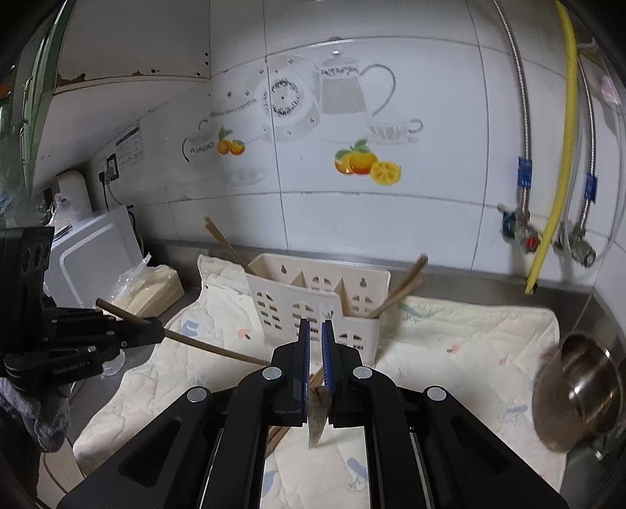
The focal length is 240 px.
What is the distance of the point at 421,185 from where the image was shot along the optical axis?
0.310m

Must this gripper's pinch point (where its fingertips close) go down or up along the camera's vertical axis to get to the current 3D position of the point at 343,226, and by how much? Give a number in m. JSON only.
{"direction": "up", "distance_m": 0.102}

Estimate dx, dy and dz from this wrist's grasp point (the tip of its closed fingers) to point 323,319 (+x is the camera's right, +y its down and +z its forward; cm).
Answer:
(1.3, 3.0, 16.8)

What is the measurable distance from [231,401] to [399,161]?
34.2 cm

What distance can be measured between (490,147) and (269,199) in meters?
0.372

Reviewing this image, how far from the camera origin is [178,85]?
0.972 ft

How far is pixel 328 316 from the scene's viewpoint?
0.959 feet

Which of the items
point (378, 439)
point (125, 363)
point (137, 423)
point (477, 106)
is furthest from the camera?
point (125, 363)

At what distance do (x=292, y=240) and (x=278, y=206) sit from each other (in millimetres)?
68

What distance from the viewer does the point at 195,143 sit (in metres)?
0.405

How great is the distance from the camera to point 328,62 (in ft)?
0.849

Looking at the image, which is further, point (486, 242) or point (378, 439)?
point (486, 242)

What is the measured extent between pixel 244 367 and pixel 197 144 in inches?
16.98

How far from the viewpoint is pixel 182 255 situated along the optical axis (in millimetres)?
545

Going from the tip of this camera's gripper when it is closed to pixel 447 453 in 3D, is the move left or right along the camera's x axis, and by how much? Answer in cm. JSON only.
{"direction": "right", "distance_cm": 3.2}

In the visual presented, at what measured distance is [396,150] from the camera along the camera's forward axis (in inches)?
11.73

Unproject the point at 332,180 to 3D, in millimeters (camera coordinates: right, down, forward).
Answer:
(32, -132, 356)

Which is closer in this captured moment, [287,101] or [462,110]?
[462,110]

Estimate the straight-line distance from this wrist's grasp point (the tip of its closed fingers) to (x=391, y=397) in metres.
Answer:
0.070

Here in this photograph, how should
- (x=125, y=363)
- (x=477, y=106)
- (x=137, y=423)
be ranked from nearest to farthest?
(x=477, y=106), (x=137, y=423), (x=125, y=363)

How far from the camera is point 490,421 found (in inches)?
8.11

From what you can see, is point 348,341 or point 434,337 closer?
point 348,341

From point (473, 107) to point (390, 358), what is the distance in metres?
0.393

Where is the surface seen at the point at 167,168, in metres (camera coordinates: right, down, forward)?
(-0.342, -0.232, 0.463)

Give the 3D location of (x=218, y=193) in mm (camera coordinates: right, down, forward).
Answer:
(-190, -147, 447)

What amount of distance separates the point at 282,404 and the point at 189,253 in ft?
1.803

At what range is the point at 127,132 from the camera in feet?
1.491
